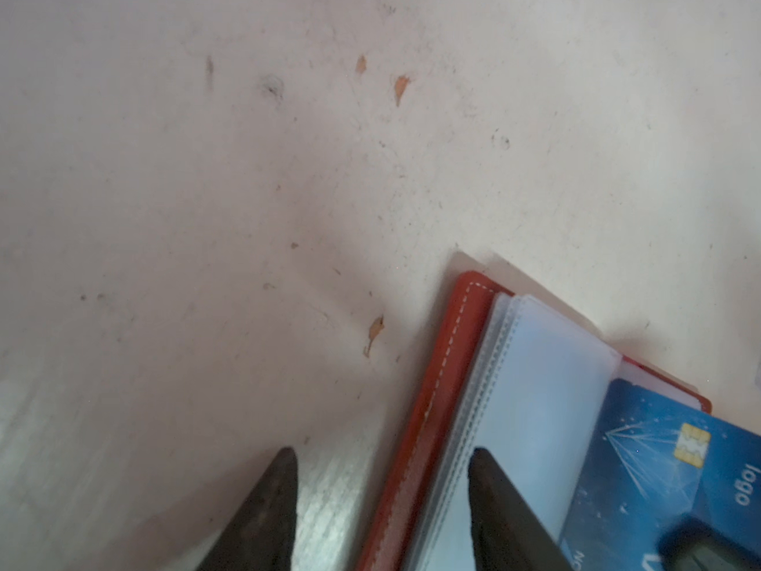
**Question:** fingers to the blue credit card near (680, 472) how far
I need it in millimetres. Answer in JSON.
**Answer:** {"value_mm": 101}

